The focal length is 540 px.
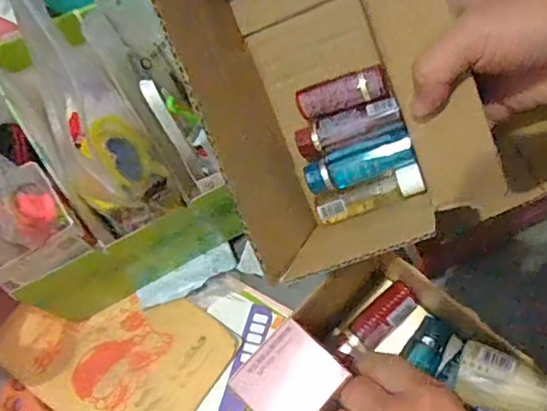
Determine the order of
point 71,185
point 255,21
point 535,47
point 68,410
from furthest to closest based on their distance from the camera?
point 68,410, point 71,185, point 255,21, point 535,47

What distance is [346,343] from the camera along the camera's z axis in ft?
1.056

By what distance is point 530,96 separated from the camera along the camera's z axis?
27.0 cm

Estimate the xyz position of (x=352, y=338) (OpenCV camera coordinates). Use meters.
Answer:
(0.048, 0.081, 0.322)

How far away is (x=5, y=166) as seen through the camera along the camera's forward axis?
0.391 meters

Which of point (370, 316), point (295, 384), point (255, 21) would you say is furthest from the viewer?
point (255, 21)

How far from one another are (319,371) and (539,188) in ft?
1.035

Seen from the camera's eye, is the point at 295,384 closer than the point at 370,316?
Yes

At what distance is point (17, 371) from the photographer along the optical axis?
0.499 meters

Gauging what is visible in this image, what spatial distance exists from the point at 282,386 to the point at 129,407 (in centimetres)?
23.8

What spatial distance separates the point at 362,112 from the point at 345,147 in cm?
2.5

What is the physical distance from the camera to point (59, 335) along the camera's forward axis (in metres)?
0.507

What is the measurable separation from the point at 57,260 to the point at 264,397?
8.23 inches

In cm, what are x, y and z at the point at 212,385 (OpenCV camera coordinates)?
(-4.8, 14.9, 46.0)

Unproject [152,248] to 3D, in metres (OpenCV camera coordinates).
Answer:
(-0.098, 0.037, 0.485)

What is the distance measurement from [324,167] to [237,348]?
198 millimetres

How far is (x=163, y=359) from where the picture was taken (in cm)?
47.5

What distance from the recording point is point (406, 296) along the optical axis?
32.3 cm

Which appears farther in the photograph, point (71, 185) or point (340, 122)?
point (71, 185)

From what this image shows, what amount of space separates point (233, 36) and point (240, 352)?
25.5 centimetres

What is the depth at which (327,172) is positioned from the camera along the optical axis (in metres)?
0.354

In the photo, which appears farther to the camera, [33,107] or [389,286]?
[33,107]

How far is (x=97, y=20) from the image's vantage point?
42.0 centimetres
